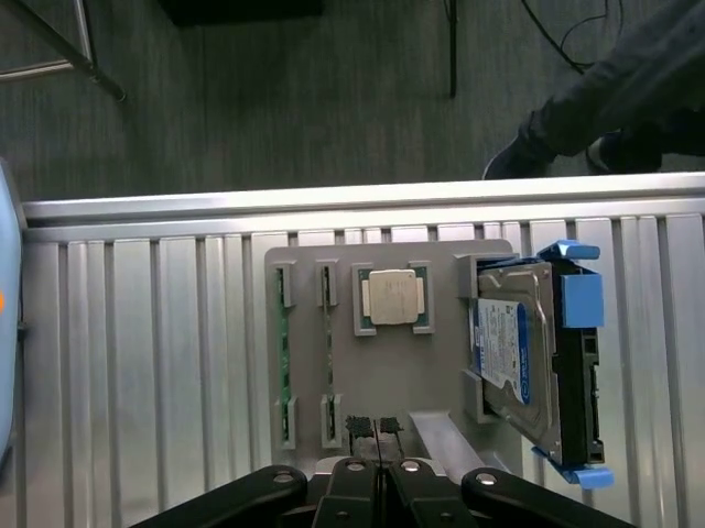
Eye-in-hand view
Does the gap between the lens and the slatted metal table at (143, 363) exceed 0.17 meters? Answer yes or no. yes
Give me the depth of the grey holder at (441, 363). (in metres) 0.360
What distance is the square CPU at (393, 298) from the camera at in metres? 0.348
Report the depth value at pixel (564, 508). (in metres) 0.089
Quick sanity check: pixel (438, 491) more than 0.05 meters out from the camera? Answer yes or no. yes
Quick one: pixel (649, 196) or pixel (586, 444), which is farther out from the camera? pixel (649, 196)
So how far is pixel (586, 444) from the slatted metal table at (143, 363) in metres? 0.331
